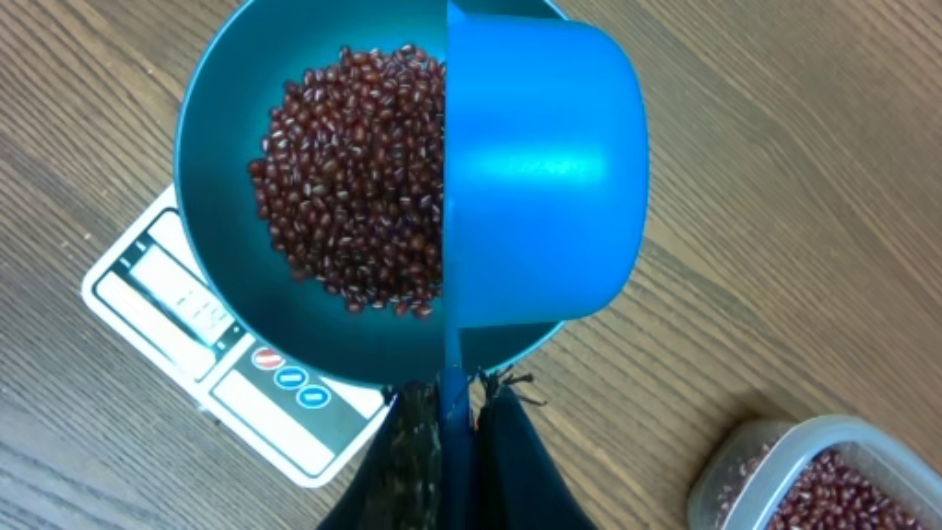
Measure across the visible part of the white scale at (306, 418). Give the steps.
Actual size ≈ 15.1 cm
Edges: (121, 237), (346, 460)
Size in pixels = sqrt((346 - 121)^2 + (460 - 237)^2) = 317 px
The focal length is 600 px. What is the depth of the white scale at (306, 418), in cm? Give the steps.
Depth = focal length * actual size / size in pixels = 600 * 15.1 / 317 = 28.6 cm
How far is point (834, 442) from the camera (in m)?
0.279
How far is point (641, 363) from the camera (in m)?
0.339
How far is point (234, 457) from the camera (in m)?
0.298
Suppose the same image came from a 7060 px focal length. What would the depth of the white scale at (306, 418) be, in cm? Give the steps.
Depth = focal length * actual size / size in pixels = 7060 * 15.1 / 317 = 336.3 cm
